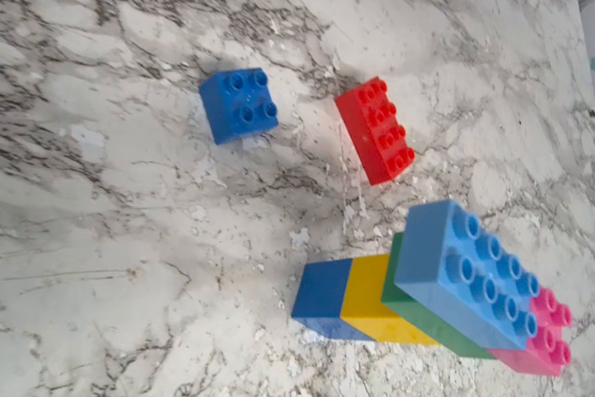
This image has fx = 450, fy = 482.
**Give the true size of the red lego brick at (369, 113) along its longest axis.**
approximately 6.3 cm

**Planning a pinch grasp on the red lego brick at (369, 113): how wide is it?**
approximately 3.4 cm

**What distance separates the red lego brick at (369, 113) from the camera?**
approximately 30.4 cm

